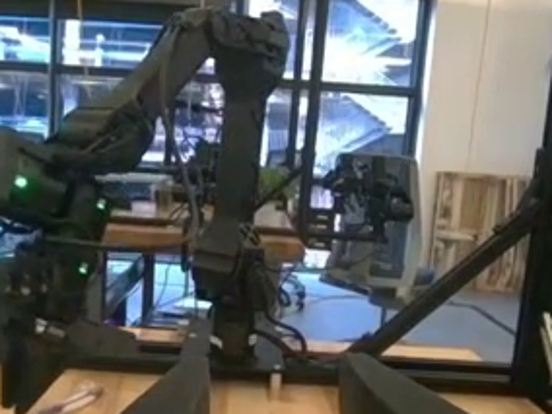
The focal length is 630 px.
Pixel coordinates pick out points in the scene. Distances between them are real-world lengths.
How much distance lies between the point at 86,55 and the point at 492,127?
9.291 feet

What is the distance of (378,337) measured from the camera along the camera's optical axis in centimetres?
76.2

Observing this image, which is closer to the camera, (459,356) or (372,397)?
(372,397)

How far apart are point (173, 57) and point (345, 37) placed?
4054mm

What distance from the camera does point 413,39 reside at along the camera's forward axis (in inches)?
179.05

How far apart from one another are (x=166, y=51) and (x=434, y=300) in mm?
413

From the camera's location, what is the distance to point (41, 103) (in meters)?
4.171

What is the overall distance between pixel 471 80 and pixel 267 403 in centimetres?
425.7

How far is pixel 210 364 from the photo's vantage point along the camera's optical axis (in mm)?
743

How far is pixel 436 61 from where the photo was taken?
4.546 metres

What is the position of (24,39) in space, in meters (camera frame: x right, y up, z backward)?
(-1.667, 1.101, -4.131)

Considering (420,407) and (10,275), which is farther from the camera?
(10,275)

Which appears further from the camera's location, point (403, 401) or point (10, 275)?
point (10, 275)

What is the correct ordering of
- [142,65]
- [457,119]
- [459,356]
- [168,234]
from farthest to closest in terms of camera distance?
[457,119] → [168,234] → [459,356] → [142,65]

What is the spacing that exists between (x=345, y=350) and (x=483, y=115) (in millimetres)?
4085

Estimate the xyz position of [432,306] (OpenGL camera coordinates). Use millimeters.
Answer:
(183, -118, -752)

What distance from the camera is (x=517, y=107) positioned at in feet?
15.100

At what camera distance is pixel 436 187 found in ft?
15.055

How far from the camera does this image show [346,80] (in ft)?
14.861

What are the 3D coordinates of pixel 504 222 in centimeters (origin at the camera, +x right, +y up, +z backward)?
(26.4, -2.0, -75.8)

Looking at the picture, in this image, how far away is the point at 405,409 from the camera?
0.271ft

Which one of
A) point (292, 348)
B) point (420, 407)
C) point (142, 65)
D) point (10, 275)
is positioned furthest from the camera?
point (292, 348)

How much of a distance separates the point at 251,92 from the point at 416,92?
404.0 cm
